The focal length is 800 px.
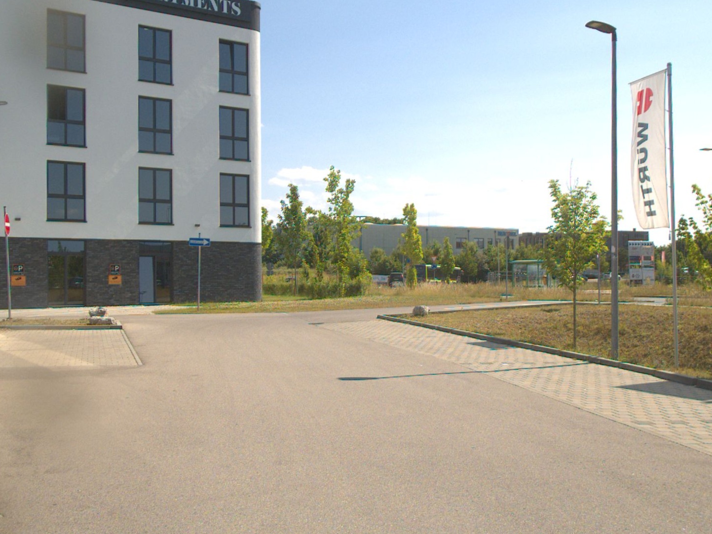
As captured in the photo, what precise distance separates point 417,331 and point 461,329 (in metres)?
1.57

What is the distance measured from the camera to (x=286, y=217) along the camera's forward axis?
49.3 metres

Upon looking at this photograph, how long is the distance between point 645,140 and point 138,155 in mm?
23561

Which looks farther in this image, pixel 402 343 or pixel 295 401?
pixel 402 343

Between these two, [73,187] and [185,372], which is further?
[73,187]

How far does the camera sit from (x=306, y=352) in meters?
15.7

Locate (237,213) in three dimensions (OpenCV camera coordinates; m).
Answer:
(-6.01, -2.57, 40.08)

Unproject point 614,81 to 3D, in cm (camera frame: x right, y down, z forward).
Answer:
(489, -336, 1518)

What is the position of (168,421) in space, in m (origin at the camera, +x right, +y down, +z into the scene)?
(-1.87, 1.47, 7.94)

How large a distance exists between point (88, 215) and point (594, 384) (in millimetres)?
28545

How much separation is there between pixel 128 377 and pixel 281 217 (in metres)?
38.7

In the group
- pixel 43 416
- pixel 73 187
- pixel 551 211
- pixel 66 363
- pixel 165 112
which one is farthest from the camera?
pixel 165 112

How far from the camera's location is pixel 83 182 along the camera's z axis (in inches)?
1390

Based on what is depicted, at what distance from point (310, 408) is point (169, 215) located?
30.4m

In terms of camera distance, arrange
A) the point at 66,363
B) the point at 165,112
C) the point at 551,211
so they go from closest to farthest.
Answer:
the point at 66,363
the point at 551,211
the point at 165,112

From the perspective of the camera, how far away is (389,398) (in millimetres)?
10039

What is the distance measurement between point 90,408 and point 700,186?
569 inches

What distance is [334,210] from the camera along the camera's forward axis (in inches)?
1720

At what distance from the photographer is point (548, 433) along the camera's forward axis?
25.4ft

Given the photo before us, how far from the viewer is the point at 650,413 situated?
30.3ft

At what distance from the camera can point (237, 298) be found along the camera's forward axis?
3946 centimetres

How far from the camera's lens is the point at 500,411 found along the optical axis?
9.08 meters

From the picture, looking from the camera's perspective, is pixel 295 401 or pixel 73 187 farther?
pixel 73 187
